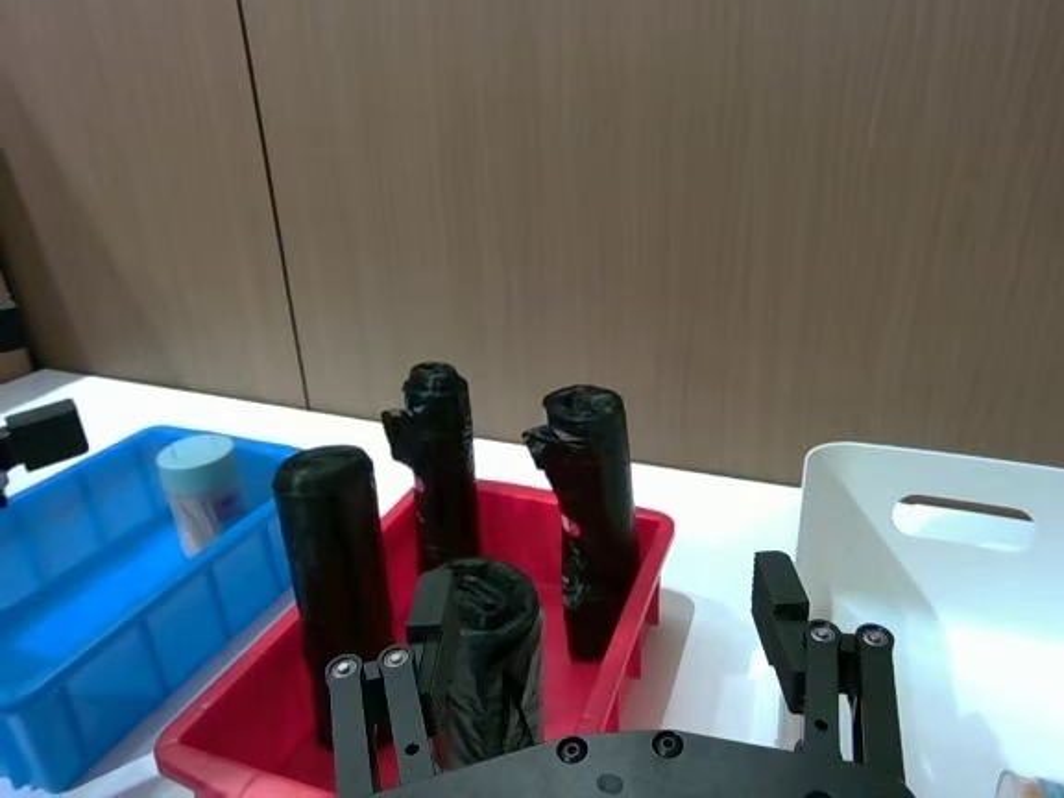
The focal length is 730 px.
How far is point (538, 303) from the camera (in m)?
0.631
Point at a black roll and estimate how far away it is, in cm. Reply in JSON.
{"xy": [326, 497], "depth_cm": 32.4}
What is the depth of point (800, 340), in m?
0.572
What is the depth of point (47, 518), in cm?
48.8
